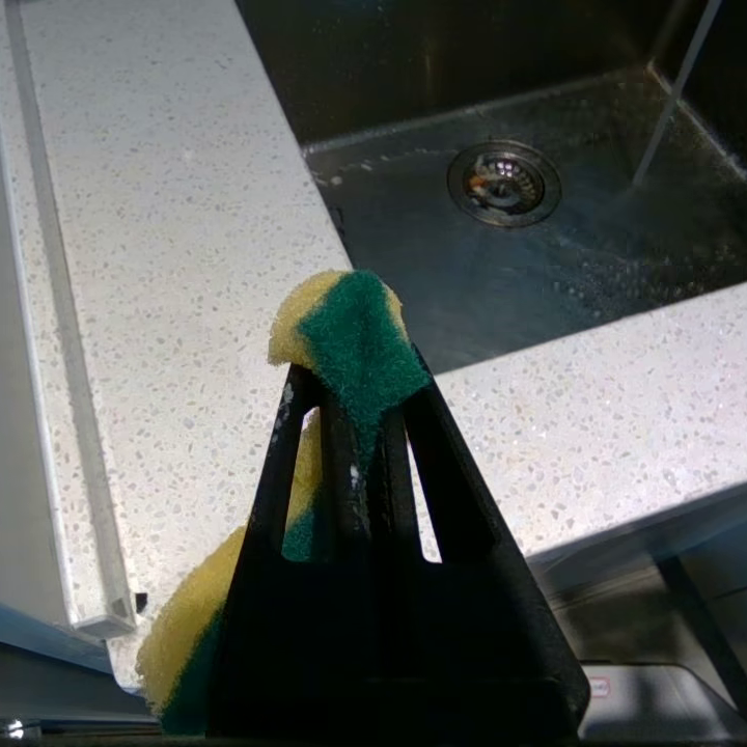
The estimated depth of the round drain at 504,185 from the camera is 0.678 m.
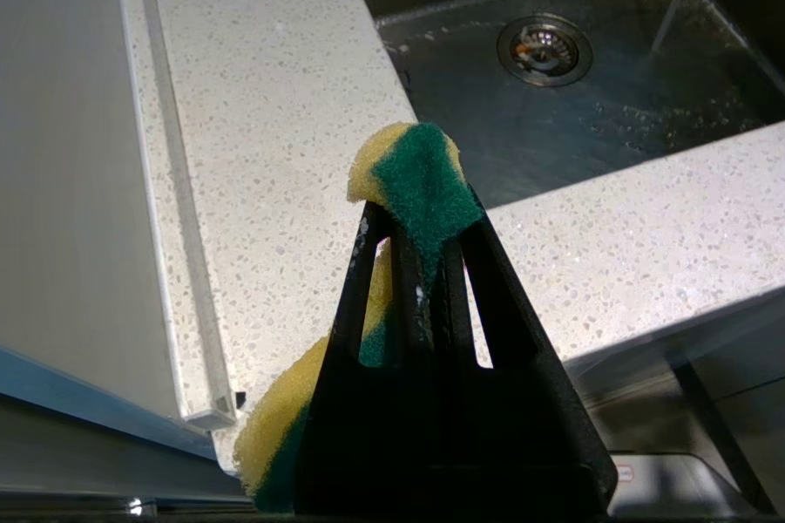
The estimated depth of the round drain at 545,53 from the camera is 0.679 m.
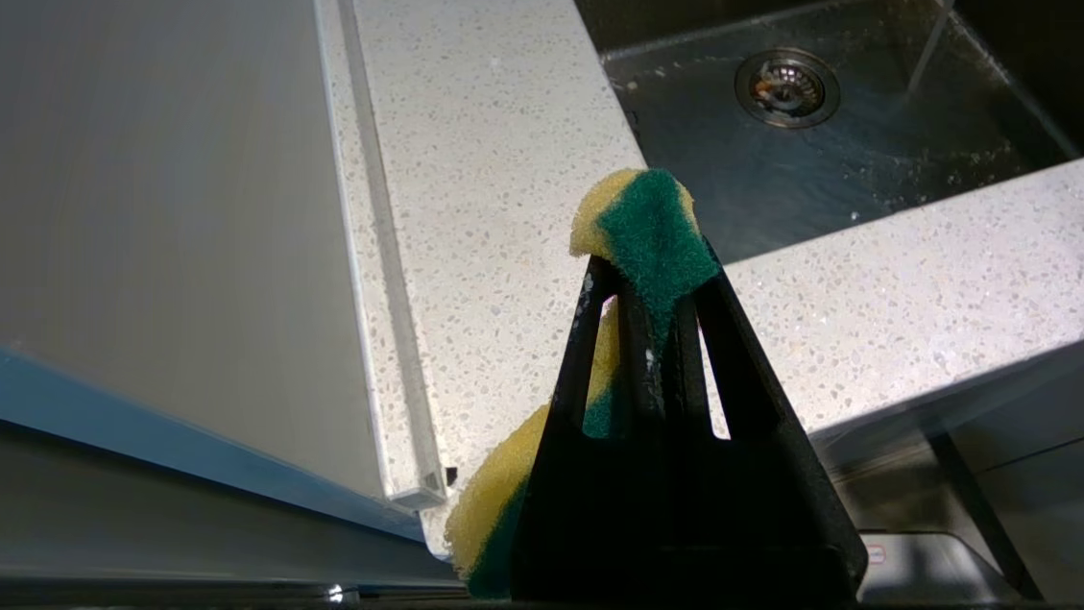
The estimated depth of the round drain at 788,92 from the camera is 0.676 m.
